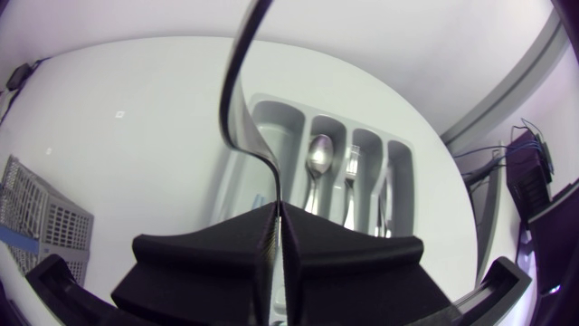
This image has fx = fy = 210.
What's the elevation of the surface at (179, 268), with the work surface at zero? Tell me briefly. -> It's 237 mm up.
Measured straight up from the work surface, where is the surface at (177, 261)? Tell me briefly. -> It's 239 mm up.
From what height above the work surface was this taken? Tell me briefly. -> The camera is at 287 mm.
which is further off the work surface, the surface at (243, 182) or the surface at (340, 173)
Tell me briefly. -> The surface at (340, 173) is higher.
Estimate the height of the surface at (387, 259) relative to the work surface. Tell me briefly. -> It's 246 mm up.
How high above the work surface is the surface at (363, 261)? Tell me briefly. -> Its height is 244 mm.
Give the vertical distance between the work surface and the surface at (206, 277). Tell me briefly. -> It's 235 mm up.
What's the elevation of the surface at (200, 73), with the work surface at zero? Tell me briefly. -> It's 0 mm up.
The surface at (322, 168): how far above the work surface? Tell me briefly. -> Its height is 16 mm.
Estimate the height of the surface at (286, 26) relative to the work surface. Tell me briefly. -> It's 41 mm up.
